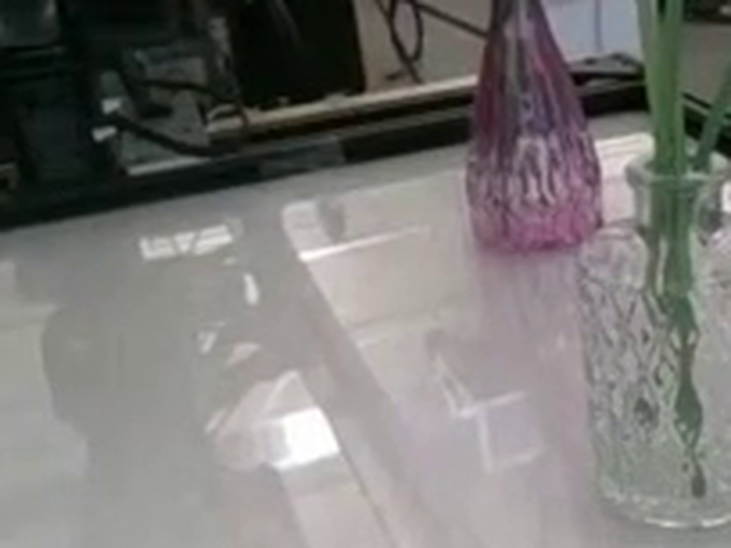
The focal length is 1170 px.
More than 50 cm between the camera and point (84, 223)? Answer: Yes
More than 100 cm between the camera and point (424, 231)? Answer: No
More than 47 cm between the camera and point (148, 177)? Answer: Yes
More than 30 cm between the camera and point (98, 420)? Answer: Yes
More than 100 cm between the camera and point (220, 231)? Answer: No
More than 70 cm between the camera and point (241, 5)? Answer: Yes
